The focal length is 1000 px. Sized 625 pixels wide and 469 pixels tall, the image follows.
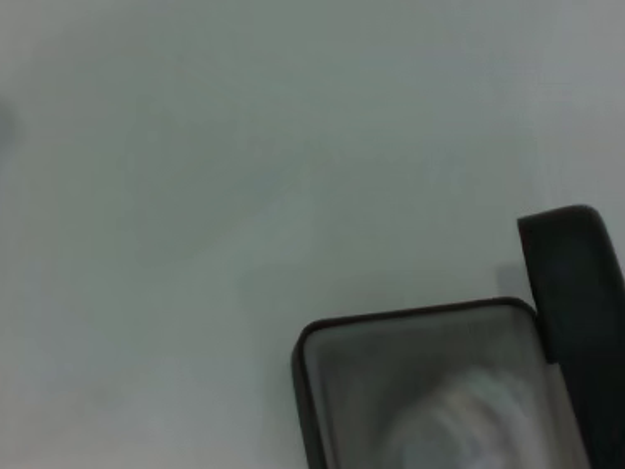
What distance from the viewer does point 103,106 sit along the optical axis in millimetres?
296

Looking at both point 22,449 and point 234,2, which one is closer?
point 22,449

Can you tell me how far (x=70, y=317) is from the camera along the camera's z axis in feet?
0.873

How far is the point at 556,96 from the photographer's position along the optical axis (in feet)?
1.075

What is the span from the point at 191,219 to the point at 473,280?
0.273 ft

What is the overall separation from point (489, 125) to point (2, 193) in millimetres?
150

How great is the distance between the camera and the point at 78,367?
0.856ft

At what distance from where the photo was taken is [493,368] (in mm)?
257

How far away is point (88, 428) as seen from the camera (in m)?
0.255

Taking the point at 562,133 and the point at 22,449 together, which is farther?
the point at 562,133

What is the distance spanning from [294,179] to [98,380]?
0.083 m

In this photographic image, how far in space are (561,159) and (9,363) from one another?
176mm

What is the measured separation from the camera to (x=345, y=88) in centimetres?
31.4

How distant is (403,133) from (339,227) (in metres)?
0.040

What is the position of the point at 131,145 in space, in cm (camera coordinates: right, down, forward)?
(-5.3, -2.6, 29.2)

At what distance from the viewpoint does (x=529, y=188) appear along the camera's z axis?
311mm

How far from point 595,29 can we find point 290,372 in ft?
0.535

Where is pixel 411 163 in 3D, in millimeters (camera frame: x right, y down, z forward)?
(30, -22, 307)

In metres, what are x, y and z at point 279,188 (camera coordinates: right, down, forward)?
(-0.010, -0.014, 0.295)

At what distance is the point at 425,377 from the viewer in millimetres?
254
